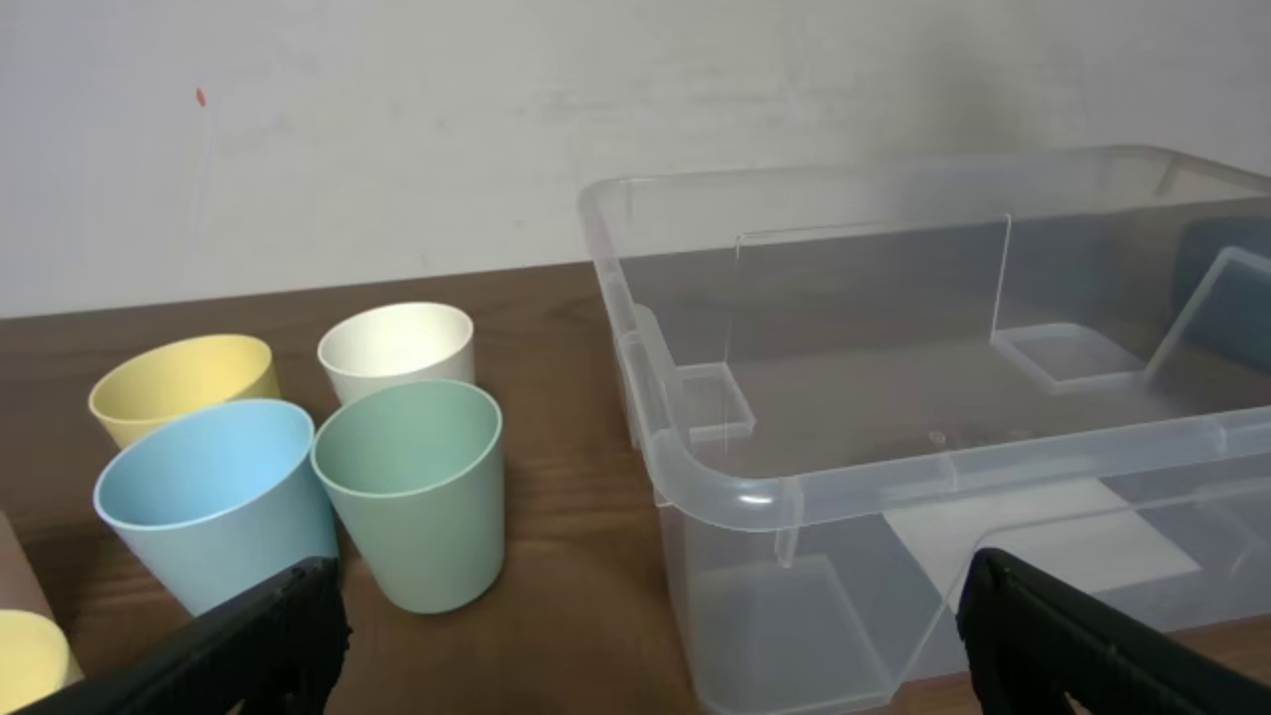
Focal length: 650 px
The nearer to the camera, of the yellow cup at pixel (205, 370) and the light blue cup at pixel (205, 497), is the light blue cup.
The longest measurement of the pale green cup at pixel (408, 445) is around 0.102 m.
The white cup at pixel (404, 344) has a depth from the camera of 0.365 m.
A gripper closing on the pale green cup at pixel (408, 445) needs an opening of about 0.066 m.
